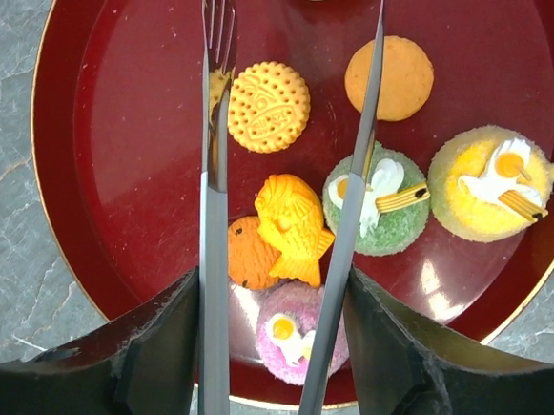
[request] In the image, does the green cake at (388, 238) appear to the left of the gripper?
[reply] no
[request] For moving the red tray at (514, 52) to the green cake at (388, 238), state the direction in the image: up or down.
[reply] down
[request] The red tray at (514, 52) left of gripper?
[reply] no
